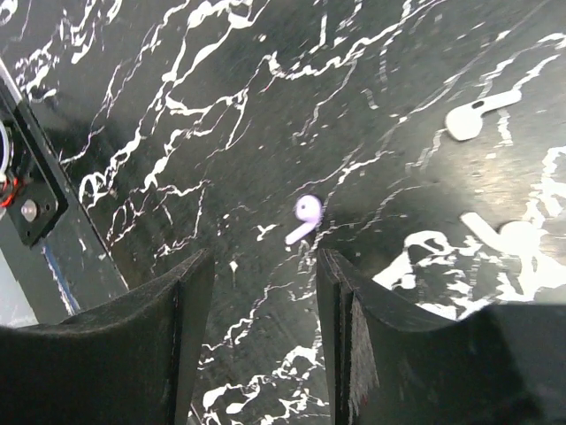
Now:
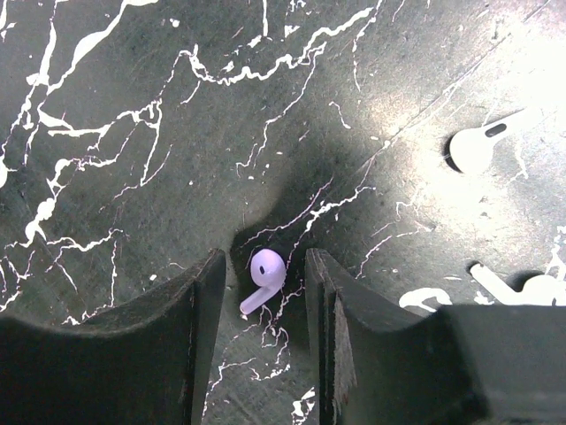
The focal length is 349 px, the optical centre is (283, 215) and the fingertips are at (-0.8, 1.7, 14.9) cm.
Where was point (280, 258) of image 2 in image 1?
[318, 202]
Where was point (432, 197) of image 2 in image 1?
[434, 159]
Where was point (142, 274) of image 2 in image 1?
[218, 214]
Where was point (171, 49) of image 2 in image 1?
[257, 55]
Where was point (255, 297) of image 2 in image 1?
[297, 231]
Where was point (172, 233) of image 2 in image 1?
[244, 183]
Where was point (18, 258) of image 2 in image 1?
[136, 199]
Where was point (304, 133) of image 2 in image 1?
[344, 112]
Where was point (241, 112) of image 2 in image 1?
[301, 97]
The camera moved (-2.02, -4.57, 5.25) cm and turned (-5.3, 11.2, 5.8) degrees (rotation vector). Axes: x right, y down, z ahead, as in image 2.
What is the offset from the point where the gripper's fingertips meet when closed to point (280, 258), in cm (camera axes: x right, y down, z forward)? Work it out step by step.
In image 1: (318, 202)
Lens distortion: small
With the camera's turn undone = (318, 202) rotated by (5.3, -11.2, -5.8) degrees = (246, 169)
Disparity in y = 169 − 258 = -89 px
Pixels from centre = 169 − 215 = -46 px
Depth = (focal length × move down − pixels from centre × move ahead) ÷ disparity = (349 × (-4.57) − (-46) × 5.25) ÷ (-89) = (-1594.93 − (-241.5)) ÷ (-89) = -1353.43 ÷ (-89) = 15.2 cm
Right of the camera = (x − centre x) × depth ÷ focal length = (280 − 283) × 15.2 ÷ 349 = -0.1 cm
Down from the camera = (y − centre y) × depth ÷ focal length = (258 − 215) × 15.2 ÷ 349 = 1.9 cm
Offset = (right, down, depth) − fingertips = (-0.1, 1.9, 15.2) − (-0.8, 1.7, 14.9) = (0.7, 0.2, 0.3) cm
Between the fingers? yes
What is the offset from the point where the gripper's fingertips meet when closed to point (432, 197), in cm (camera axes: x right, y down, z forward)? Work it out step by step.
In image 1: (434, 159)
Lens distortion: small
With the camera's turn undone = (434, 159) rotated by (5.3, -11.2, -5.8) degrees = (353, 119)
Disparity in x = 353 − 432 = -79 px
Pixels from centre = 353 − 283 = 70 px
Depth = (focal length × move right − pixels from centre × move ahead) ÷ disparity = (349 × (-2.02) − 70 × 5.25) ÷ (-79) = (-704.98 − 367.5) ÷ (-79) = -1072.48 ÷ (-79) = 13.6 cm
Right of the camera = (x − centre x) × depth ÷ focal length = (432 − 283) × 13.6 ÷ 349 = 5.8 cm
Down from the camera = (y − centre y) × depth ÷ focal length = (197 − 215) × 13.6 ÷ 349 = -0.7 cm
Offset = (right, down, depth) − fingertips = (5.8, -0.7, 13.6) − (-0.8, 1.7, 14.9) = (6.6, -2.4, -1.3) cm
Between the fingers? no
